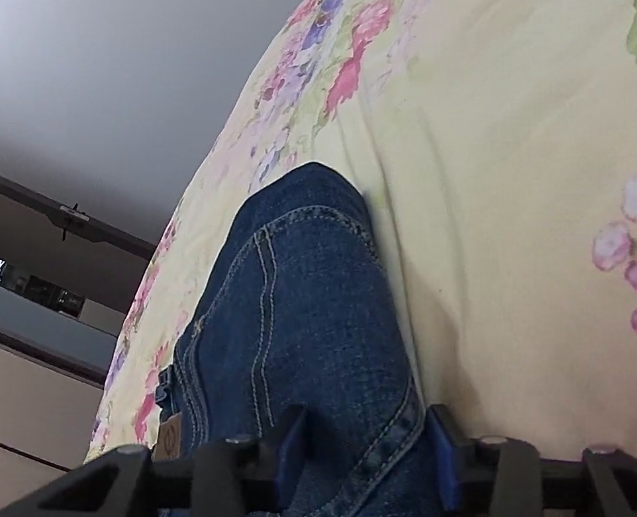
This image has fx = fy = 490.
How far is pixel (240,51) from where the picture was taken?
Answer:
1.96 metres
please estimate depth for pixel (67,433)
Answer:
1.89 metres
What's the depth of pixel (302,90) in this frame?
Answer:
0.45 metres
